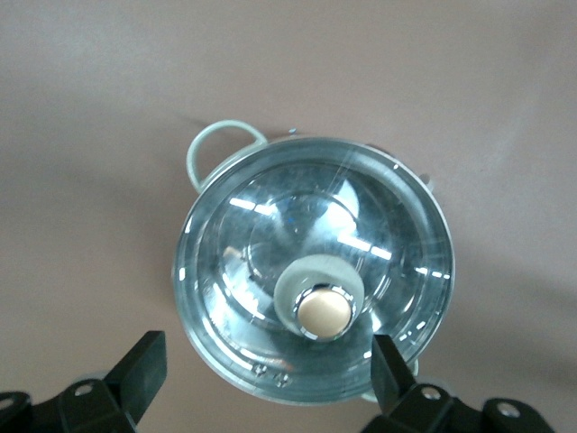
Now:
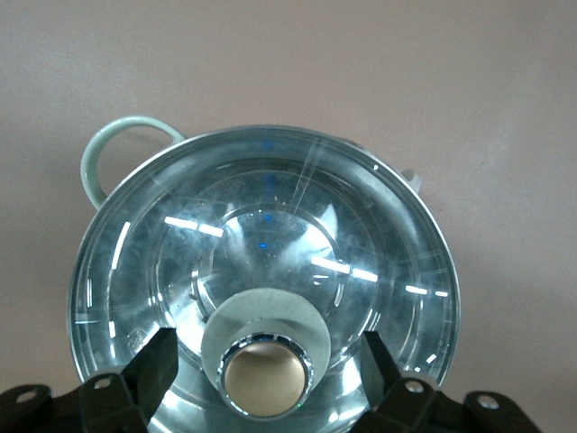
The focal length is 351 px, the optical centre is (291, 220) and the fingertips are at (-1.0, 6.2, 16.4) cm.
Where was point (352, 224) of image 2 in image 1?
[373, 210]
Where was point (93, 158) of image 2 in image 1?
[195, 152]
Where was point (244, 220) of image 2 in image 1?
[289, 202]
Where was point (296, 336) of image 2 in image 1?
[344, 287]
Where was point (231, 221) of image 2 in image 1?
[279, 202]
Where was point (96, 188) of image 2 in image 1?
[197, 174]
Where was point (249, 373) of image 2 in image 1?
[313, 308]
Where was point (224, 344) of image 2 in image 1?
[292, 290]
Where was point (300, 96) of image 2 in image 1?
[338, 102]
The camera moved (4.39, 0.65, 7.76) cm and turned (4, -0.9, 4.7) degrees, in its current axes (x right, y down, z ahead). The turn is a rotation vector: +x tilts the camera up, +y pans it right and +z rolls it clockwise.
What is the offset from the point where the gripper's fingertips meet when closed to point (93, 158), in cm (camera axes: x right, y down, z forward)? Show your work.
In image 1: (195, 152)
Lens distortion: small
With the camera's turn undone = (195, 152) rotated by (-4, 0.9, -4.7) degrees = (198, 185)
Parallax in x = 198 - 93 = 105 px
Pixels from centre = 198 - 291 = -93 px
Depth = (focal length * move right - pixels from centre * move ahead) / parallax = (351 * 4.39 - (-93) * 7.76) / 105 = (1540.89 - (-721.68)) / 105 = 2262.57 / 105 = 21.5 cm
Right of the camera: about -12.3 cm
Down from the camera: about -3.8 cm
Offset = (right, down, depth) - fingertips = (-12.3, -3.8, 21.5) - (-1.0, 6.2, 16.4) = (-11.3, -10.0, 5.1) cm
Is that point where the fingertips would close? no
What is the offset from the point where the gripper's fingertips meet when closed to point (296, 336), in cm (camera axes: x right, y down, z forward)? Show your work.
In image 1: (344, 287)
Lens distortion: small
With the camera's turn undone = (344, 287) rotated by (-4, 0.9, -4.7) degrees = (357, 308)
Parallax in x = 357 - 296 = 61 px
Pixels from centre = 357 - 291 = 66 px
Depth = (focal length * move right - pixels from centre * move ahead) / parallax = (351 * 4.39 - 66 * 7.76) / 61 = (1540.89 - 512.16) / 61 = 1028.73 / 61 = 16.9 cm
Right of the camera = (x - centre x) * depth / focal length = (296 - 291) * 16.9 / 351 = 0.2 cm
Down from the camera = (y - centre y) * depth / focal length = (336 - 220) * 16.9 / 351 = 5.6 cm
Offset = (right, down, depth) - fingertips = (0.2, 5.6, 16.9) - (-1.0, 6.2, 16.4) = (1.2, -0.6, 0.5) cm
Is that point where the fingertips would close? maybe
